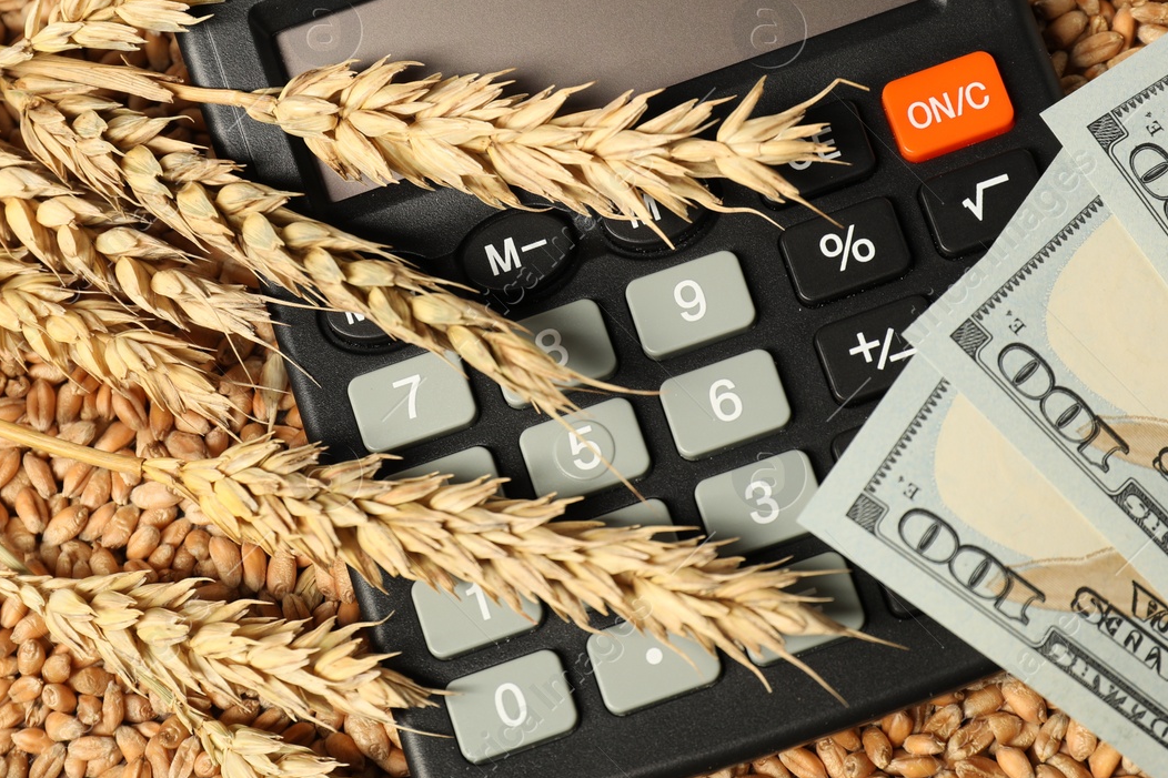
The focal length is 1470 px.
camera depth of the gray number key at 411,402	19.4 cm.
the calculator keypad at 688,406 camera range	19.2 cm.
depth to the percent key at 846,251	19.2 cm.
